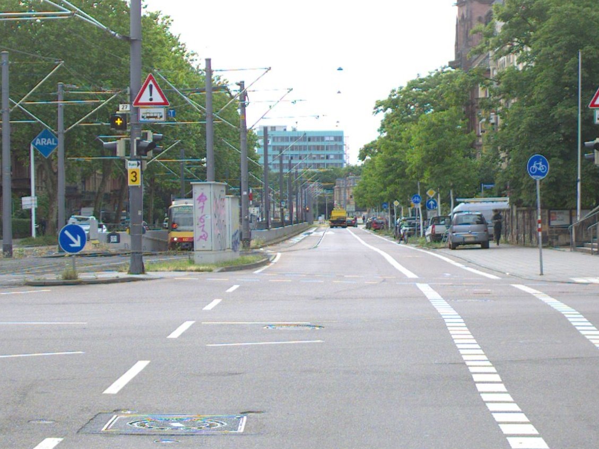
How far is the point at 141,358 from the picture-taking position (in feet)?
62.1

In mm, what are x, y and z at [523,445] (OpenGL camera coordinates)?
(1539, -1508, -12473)

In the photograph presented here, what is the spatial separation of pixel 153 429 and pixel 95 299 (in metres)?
16.3

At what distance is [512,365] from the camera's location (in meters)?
17.9

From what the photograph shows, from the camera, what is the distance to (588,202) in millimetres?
77544

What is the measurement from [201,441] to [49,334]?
370 inches

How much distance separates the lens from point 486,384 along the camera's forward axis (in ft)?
53.6

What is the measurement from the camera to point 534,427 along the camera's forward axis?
44.2ft

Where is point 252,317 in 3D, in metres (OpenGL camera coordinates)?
(-0.65, -1.28, -25.07)

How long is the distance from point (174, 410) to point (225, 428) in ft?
3.66

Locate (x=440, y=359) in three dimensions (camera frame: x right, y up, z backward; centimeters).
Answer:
(147, -139, -1883)

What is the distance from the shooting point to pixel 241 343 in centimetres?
2052

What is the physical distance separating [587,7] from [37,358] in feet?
199

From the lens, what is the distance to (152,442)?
12.6 metres

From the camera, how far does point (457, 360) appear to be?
60.8 ft

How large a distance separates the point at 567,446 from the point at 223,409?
128 inches

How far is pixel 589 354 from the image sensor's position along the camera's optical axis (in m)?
19.0
